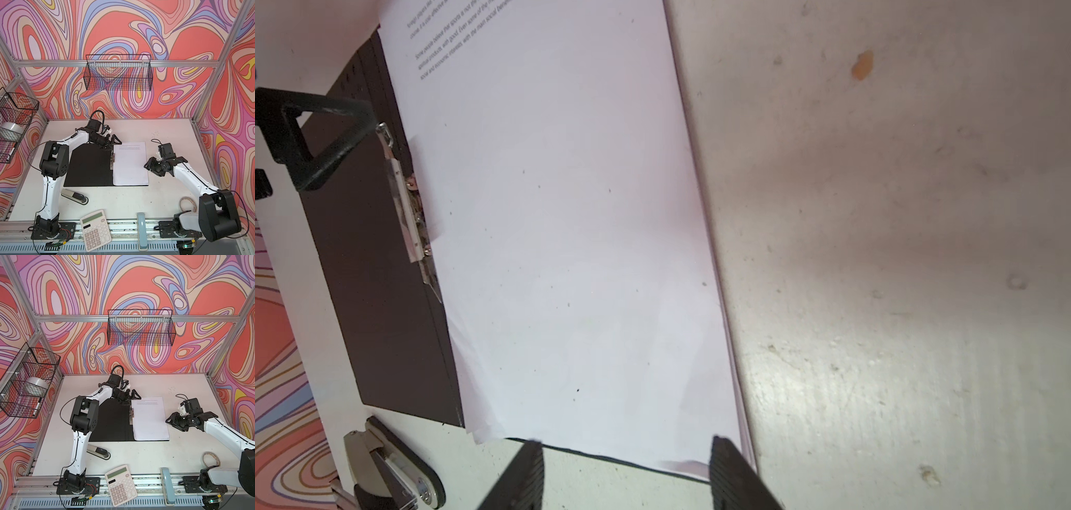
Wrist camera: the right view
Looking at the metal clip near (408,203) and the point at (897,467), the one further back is the metal clip near (408,203).
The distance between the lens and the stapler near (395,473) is 34.4 centimeters.
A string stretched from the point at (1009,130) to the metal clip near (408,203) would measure 32.6 centimeters.
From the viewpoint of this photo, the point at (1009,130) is 11.2 centimeters away.
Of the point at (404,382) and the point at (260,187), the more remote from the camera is the point at (404,382).
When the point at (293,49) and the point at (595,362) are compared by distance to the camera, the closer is the point at (595,362).
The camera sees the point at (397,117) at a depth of 24.8 centimeters.
